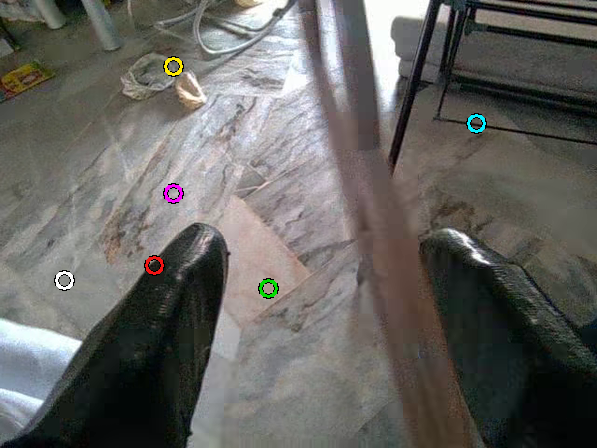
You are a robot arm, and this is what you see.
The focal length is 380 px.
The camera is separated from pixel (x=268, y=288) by 83.4 centimetres.
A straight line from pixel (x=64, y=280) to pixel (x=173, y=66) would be 86.2 centimetres long.
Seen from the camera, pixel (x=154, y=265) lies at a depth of 7.7 centimetres.
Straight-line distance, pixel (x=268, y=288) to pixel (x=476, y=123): 76.6 centimetres.
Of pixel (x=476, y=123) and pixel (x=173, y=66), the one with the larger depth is pixel (x=173, y=66).
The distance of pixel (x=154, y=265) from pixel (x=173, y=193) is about 98.8 centimetres.
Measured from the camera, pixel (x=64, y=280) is 88.2 centimetres away.
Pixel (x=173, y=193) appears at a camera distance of 101.2 centimetres.
